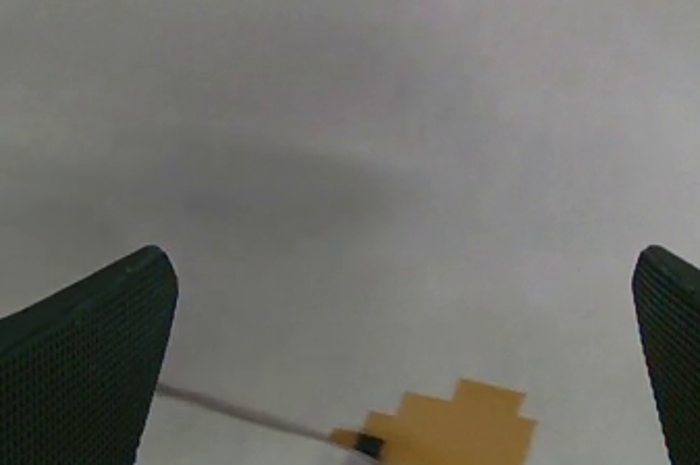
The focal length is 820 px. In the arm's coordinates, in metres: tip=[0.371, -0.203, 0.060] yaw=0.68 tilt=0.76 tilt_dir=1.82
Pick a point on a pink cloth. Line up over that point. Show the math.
Pink cloth: at (387, 52)
Going straight down, the gripper lands at: (337, 212)
Offset right in the image ≈ 0.013 m
Offset up in the image ≈ 0.037 m
Image right, in the arm's axes = (cos(yaw), sin(yaw)) = (cos(0.68), sin(0.68)) = (0.778, 0.629)
Image up, in the arm's axes = (-sin(yaw), cos(yaw)) = (-0.629, 0.778)
Move = offset right * image right + offset up * image up = 0.013 * (0.778, 0.629) + 0.037 * (-0.629, 0.778) = (-0.013, 0.037) m
Target = tip + move = (0.371, -0.203) + (-0.013, 0.037) = (0.358, -0.166) m
Distance to move = sqrt((-0.013)^2 + 0.037^2) = 0.039 m
Lined up before moving (within 0.02 m)? 0.039 >= 0.02, so no
